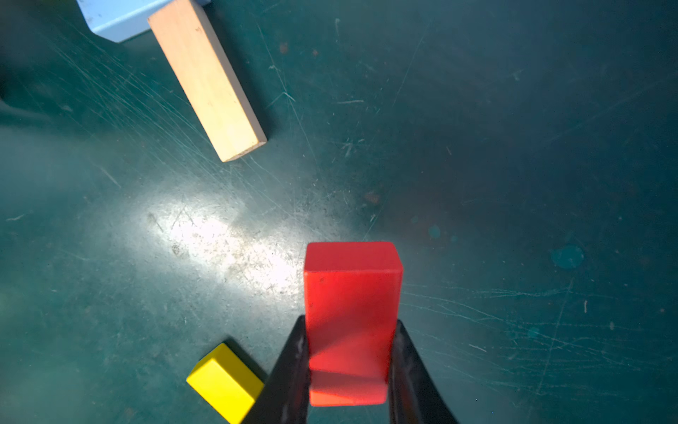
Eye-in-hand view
(1) Depth reading at the yellow block at pixel x=222, y=378?
Solution: about 16.5 cm
(2) How much jaw opening does the red block at pixel x=351, y=272 require?
Solution: about 2.9 cm
(3) Which object has the greater depth, the red block at pixel x=351, y=272 or the light blue block at pixel x=114, y=18?
Solution: the light blue block
(4) What's the real length of the red block at pixel x=351, y=272, longest dimension?
Solution: about 5.9 cm
